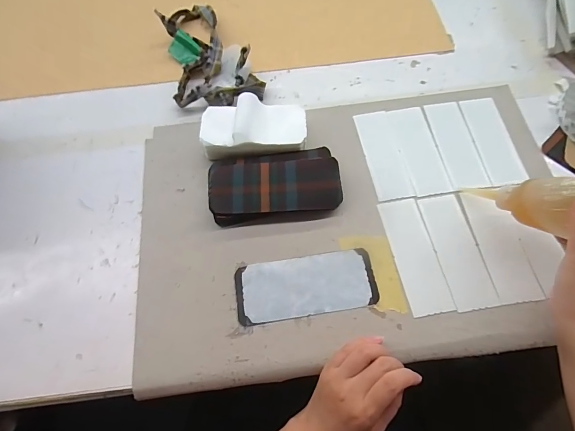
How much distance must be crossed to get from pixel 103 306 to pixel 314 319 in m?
0.254

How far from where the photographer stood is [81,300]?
15.54 inches

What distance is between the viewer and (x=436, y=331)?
0.367 metres

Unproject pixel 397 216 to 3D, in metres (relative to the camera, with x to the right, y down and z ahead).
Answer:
(0.145, 0.001, 0.428)

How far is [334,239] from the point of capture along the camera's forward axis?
1.375 feet

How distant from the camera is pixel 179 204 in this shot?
445mm

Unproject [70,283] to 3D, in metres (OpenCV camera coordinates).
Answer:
(-0.269, 0.085, 0.405)

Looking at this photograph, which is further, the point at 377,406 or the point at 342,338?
the point at 342,338

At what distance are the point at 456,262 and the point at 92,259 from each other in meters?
0.457

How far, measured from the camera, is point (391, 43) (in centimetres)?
55.7

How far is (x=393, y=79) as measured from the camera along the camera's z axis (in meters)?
0.528

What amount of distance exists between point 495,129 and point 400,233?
0.741 feet

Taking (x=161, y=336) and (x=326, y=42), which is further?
(x=326, y=42)

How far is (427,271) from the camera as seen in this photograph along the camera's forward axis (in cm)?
39.6

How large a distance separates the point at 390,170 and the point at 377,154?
3.1 cm

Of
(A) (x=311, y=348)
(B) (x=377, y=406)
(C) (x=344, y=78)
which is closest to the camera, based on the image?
(B) (x=377, y=406)

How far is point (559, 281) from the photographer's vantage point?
0.319m

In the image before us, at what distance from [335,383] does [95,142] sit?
1.576 feet

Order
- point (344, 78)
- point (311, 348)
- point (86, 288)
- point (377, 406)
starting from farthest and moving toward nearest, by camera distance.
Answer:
point (344, 78), point (86, 288), point (311, 348), point (377, 406)

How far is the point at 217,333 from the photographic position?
374mm

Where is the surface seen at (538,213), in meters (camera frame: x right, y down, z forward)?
(0.263, -0.002, 0.343)

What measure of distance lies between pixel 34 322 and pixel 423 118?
0.578 m
